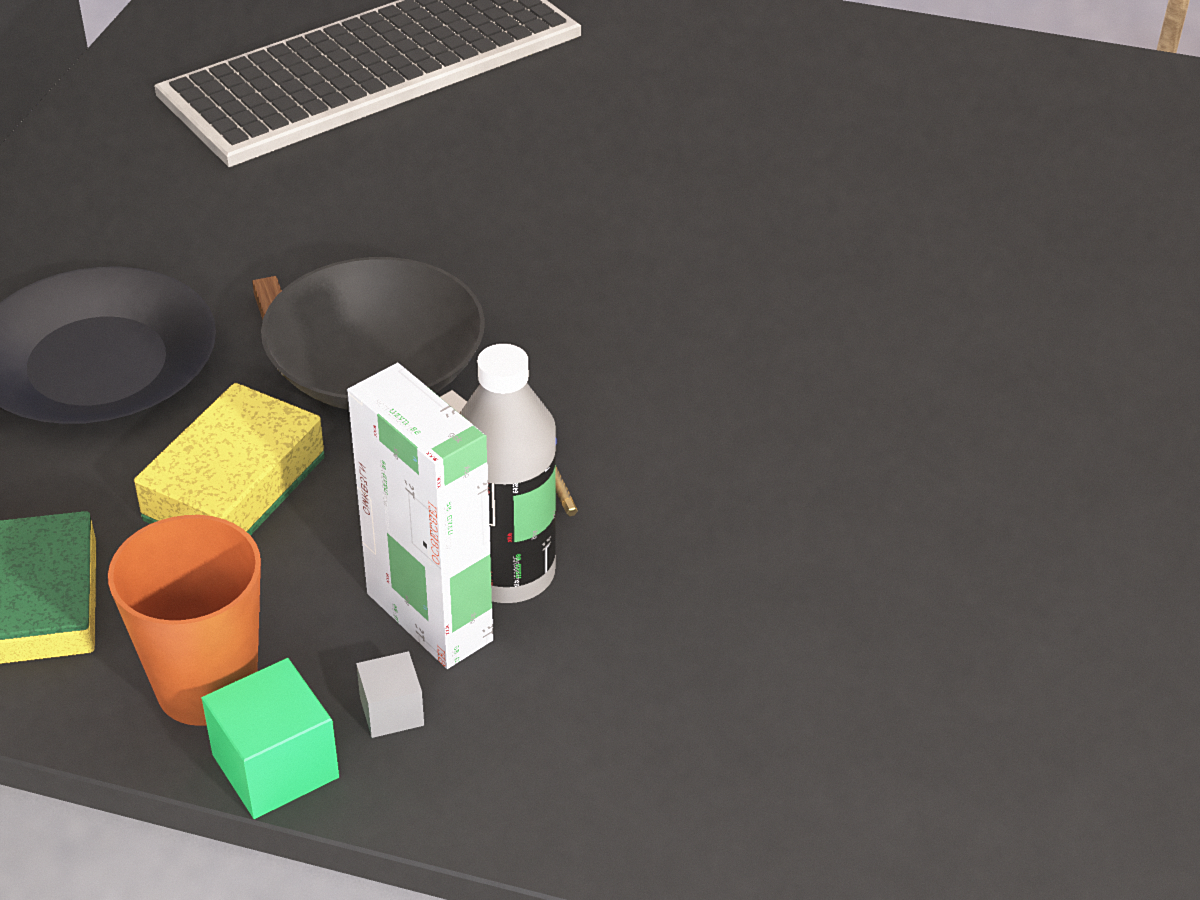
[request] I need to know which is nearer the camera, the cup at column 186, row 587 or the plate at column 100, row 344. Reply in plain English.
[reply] The cup is closest.
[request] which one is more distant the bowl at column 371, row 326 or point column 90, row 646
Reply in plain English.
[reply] My answer is the bowl at column 371, row 326.
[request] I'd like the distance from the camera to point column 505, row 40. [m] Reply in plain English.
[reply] Maybe 1.72 m.
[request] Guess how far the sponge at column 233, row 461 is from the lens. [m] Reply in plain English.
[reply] Approximately 1.30 m.
